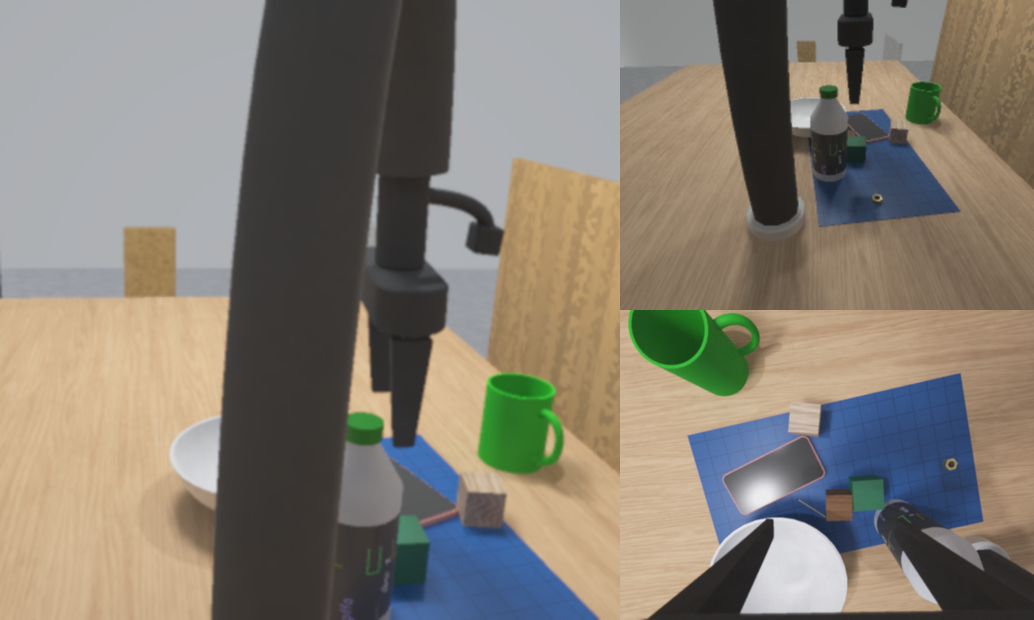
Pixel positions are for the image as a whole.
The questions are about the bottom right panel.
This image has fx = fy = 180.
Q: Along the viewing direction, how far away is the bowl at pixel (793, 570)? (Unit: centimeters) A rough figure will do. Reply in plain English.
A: From the lens, the bowl at pixel (793, 570) is about 28 cm away.
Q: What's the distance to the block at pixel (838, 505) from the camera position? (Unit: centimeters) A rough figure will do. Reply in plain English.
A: The depth of the block at pixel (838, 505) is 24 cm.
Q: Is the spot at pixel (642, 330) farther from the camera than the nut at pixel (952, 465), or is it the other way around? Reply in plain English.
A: Between the spot at pixel (642, 330) and the nut at pixel (952, 465), the more distant from the lens is the nut at pixel (952, 465).
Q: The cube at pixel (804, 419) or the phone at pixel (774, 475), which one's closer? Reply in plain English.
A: Between the phone at pixel (774, 475) and the cube at pixel (804, 419), the one that comes first in depth is the cube.
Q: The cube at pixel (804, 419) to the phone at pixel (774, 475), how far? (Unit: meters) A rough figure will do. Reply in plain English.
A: The real-world distance between the cube at pixel (804, 419) and the phone at pixel (774, 475) is approximately 0.10 m.
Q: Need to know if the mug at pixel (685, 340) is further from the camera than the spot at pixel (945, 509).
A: No.
